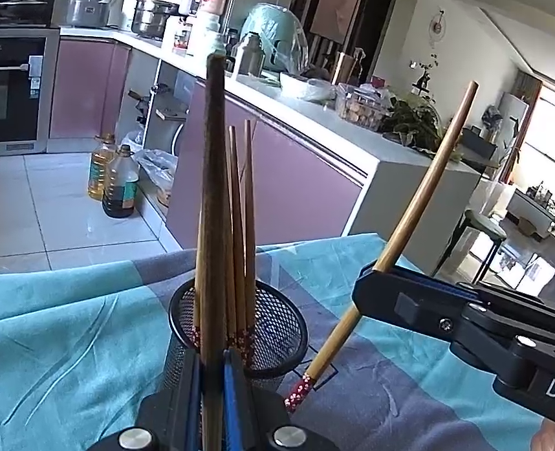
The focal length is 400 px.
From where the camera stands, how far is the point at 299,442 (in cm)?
7.5

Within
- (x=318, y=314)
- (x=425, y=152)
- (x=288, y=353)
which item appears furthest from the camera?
(x=425, y=152)

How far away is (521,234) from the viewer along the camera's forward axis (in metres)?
4.116

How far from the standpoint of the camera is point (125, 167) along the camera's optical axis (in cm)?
176.1

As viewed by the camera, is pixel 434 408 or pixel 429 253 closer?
pixel 434 408

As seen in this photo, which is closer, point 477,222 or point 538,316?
point 538,316

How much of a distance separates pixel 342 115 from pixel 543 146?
544.0 centimetres

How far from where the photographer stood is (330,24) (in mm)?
3673

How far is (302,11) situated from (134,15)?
204.4 cm

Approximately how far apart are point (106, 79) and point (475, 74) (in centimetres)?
511.9

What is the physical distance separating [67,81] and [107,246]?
1.158 m

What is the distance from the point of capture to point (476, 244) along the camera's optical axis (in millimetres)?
3619

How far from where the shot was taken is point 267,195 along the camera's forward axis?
3.674ft

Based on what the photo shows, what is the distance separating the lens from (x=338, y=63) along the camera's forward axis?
143.5cm

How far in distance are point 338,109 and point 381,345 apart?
871 mm

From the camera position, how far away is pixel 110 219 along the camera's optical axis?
1785 mm

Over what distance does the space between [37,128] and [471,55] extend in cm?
540.6

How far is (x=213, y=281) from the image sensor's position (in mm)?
112

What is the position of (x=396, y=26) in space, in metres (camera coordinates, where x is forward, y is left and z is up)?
(4.186, -1.485, 2.354)

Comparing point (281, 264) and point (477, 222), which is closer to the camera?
point (281, 264)

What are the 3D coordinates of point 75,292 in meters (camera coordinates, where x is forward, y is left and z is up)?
(0.321, 0.180, -0.059)

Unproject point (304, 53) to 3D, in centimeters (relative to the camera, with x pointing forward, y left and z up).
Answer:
(177.3, -15.4, 81.4)

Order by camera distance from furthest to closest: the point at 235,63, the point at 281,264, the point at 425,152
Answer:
the point at 235,63, the point at 425,152, the point at 281,264
